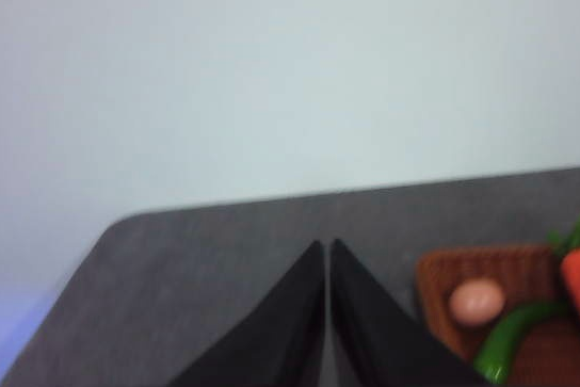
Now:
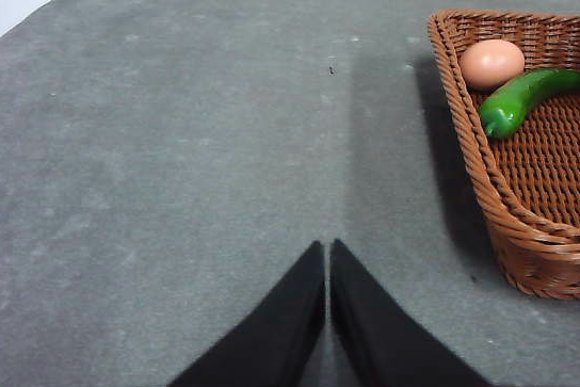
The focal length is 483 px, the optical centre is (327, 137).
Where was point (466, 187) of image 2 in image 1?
out of view
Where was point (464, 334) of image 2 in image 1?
out of view
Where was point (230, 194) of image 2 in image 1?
out of view
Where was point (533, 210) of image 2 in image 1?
out of view
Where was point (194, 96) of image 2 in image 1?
hidden
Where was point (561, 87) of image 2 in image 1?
[539, 321]
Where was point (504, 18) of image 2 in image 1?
[481, 256]
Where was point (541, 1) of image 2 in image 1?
[515, 190]
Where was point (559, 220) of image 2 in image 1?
out of view
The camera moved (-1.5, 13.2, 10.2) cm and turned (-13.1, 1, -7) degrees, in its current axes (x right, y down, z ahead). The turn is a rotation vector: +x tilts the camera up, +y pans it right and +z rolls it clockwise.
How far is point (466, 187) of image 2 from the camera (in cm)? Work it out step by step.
Match in image 1: out of view, so can't triangulate
Depth: about 33.4 cm
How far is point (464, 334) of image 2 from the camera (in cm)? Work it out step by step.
Match in image 1: out of view, so can't triangulate
Depth: about 23.9 cm
